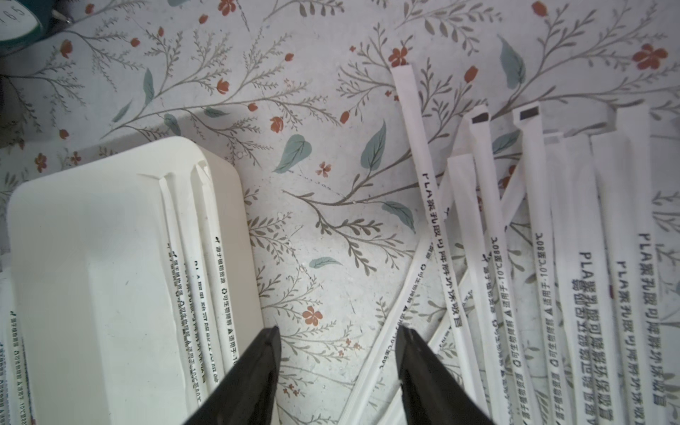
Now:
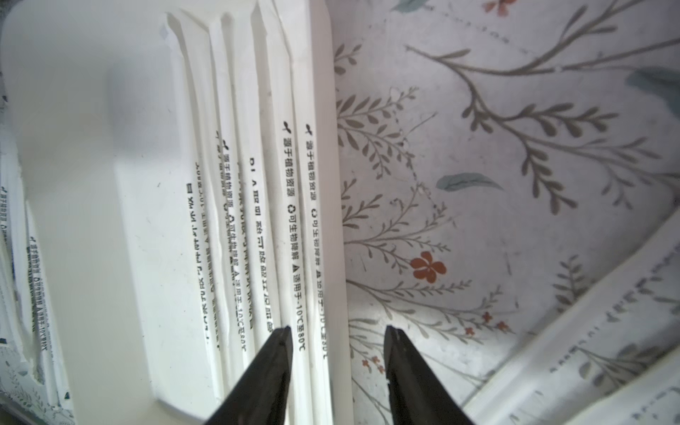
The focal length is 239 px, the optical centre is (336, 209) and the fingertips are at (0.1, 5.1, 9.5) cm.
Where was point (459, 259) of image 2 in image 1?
[328, 308]
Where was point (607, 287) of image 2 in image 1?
[394, 313]
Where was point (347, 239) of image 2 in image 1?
[264, 305]
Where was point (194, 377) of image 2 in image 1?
out of view
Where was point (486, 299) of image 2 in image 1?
[345, 330]
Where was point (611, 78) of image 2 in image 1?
[376, 206]
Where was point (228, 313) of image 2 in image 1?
[184, 373]
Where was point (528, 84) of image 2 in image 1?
[343, 209]
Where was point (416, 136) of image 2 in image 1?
[294, 238]
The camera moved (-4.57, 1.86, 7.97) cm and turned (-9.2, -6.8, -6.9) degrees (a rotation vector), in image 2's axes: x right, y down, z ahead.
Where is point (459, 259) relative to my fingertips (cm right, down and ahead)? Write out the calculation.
Match in image 1: (328, 308)
Lens distortion: small
Corrected for the turn = (328, 308) rotated by (9.2, 6.8, 6.9) degrees = (347, 266)
Parallax in x = 347 - 459 = -112 px
Pixels from centre = 347 - 336 = 11 px
Depth = (focal length × move right - pixels from centre × move ahead) / parallax = (239 × (-4.57) - 11 × 7.97) / (-112) = (-1092.23 - 87.67) / (-112) = -1179.9 / (-112) = 10.5 cm
Right of the camera = (x - centre x) × depth / focal length = (459 - 336) × 10.5 / 239 = 5.4 cm
Down from the camera = (y - centre y) × depth / focal length = (259 - 209) × 10.5 / 239 = 2.2 cm
From the fingertips = (right, down, depth) - fingertips = (5.4, 2.2, 10.5) - (0.1, 5.1, 9.5) = (5.3, -2.9, 1.0) cm
Between the fingers? no
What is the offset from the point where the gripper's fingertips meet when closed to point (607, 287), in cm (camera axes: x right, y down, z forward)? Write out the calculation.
Match in image 1: (394, 313)
Lens distortion: small
Corrected for the turn = (394, 313) rotated by (9.2, 6.8, 6.9) degrees = (410, 280)
Parallax in x = 410 - 607 = -197 px
Pixels from centre = 410 - 336 = 74 px
Depth = (focal length × move right - pixels from centre × move ahead) / parallax = (239 × (-4.57) - 74 × 7.97) / (-197) = (-1092.23 - 589.78) / (-197) = -1682.01 / (-197) = 8.5 cm
Right of the camera ≈ 9.8 cm
Down from the camera ≈ 2.6 cm
From the fingertips = (right, down, depth) - fingertips = (9.8, 2.6, 8.5) - (0.1, 5.1, 9.5) = (9.7, -2.5, -1.0) cm
Between the fingers? no
